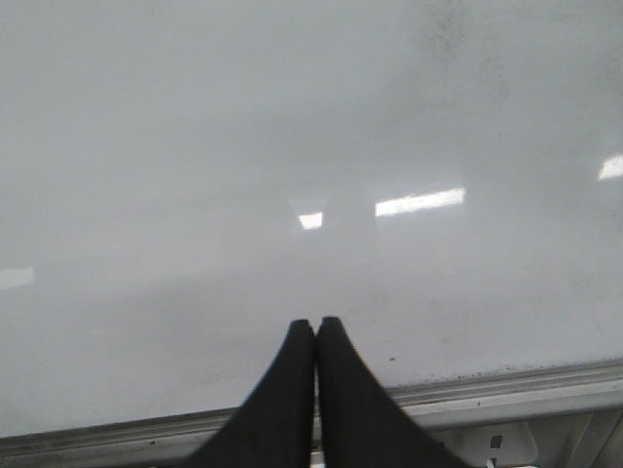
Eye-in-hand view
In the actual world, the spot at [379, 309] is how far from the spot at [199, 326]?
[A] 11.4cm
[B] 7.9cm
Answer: [B]
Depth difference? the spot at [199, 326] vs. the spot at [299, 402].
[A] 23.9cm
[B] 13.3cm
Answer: [B]
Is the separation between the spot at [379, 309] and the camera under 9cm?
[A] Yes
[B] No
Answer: [B]
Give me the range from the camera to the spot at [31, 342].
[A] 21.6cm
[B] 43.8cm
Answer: [A]
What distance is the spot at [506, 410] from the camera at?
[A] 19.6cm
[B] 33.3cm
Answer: [A]
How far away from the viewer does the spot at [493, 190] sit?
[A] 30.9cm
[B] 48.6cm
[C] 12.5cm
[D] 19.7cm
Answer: [D]
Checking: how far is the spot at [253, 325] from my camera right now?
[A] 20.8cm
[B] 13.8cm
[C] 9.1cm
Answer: [A]
